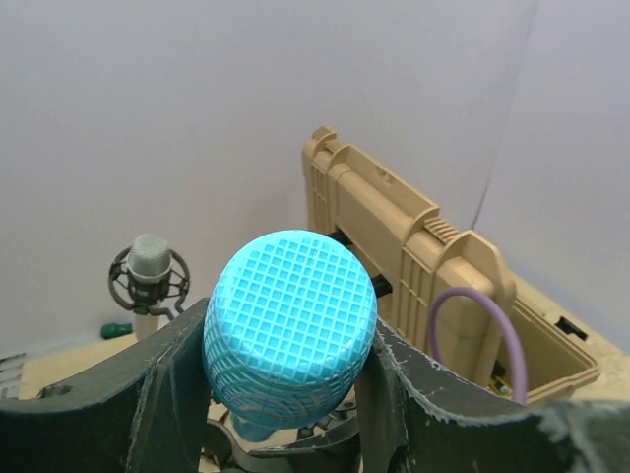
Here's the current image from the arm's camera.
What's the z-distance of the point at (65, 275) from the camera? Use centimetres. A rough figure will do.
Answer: 77 cm
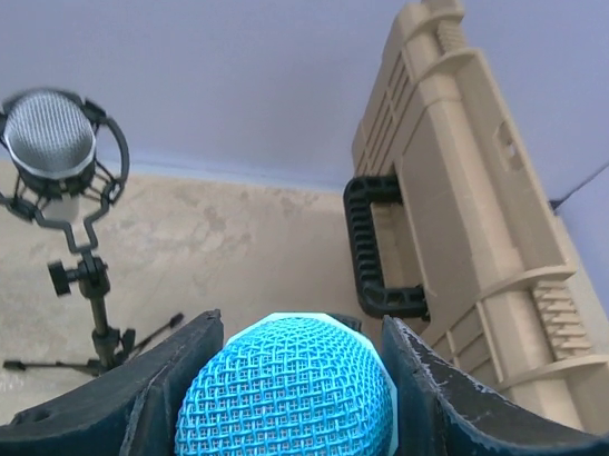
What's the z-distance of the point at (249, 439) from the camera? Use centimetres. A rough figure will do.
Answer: 10 cm
